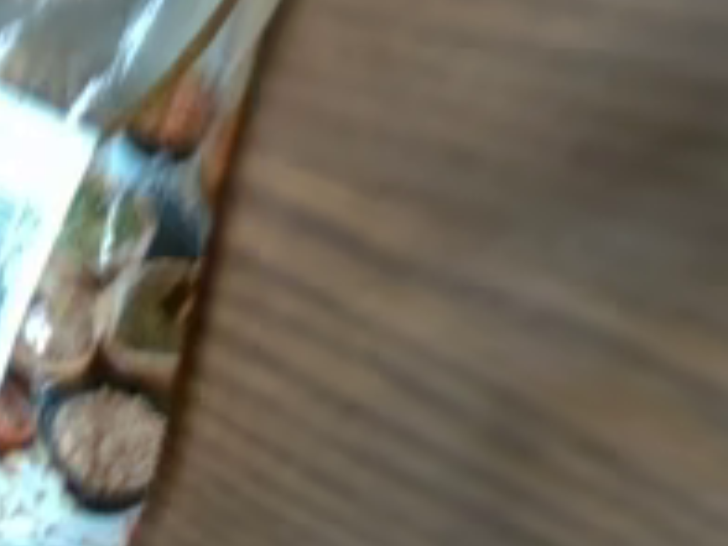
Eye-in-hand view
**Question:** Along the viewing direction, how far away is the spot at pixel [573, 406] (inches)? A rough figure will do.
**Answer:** 7 inches.

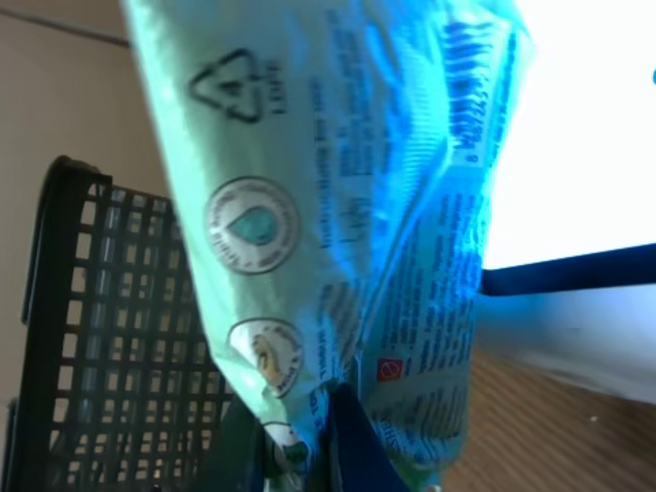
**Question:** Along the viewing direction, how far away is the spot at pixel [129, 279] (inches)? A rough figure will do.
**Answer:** 20 inches.

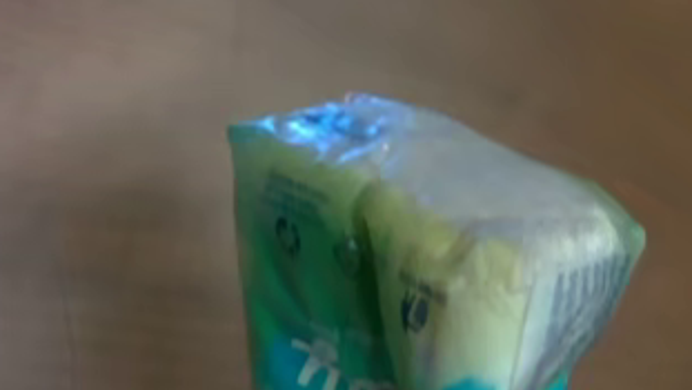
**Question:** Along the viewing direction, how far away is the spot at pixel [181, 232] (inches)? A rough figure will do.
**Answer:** 11 inches.

